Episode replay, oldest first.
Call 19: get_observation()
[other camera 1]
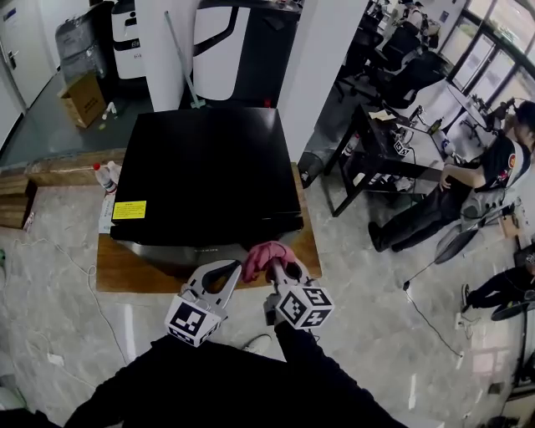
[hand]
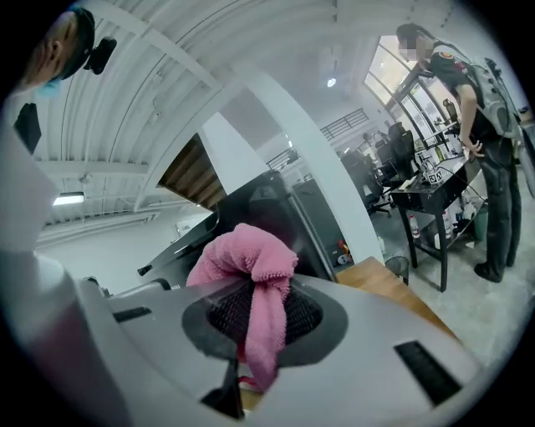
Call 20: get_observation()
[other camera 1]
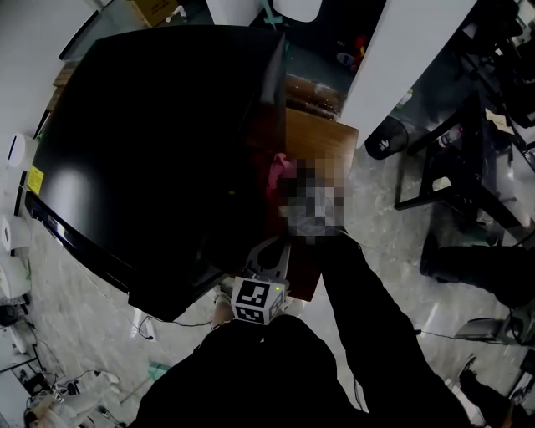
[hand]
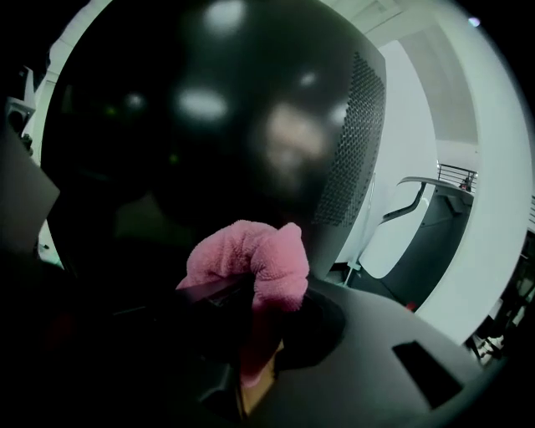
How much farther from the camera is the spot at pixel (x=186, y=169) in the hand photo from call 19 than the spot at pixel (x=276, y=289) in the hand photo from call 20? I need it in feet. 7
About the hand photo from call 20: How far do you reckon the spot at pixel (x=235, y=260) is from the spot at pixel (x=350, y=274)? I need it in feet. 4
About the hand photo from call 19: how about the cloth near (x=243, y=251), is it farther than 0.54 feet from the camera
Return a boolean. False
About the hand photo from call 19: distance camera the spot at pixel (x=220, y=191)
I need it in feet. 9
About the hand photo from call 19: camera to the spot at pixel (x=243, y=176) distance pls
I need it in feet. 6
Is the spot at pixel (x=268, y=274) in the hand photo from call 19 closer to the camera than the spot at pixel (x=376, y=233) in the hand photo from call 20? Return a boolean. True
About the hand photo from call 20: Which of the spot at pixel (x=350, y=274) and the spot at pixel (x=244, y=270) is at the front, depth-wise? spot at pixel (x=244, y=270)
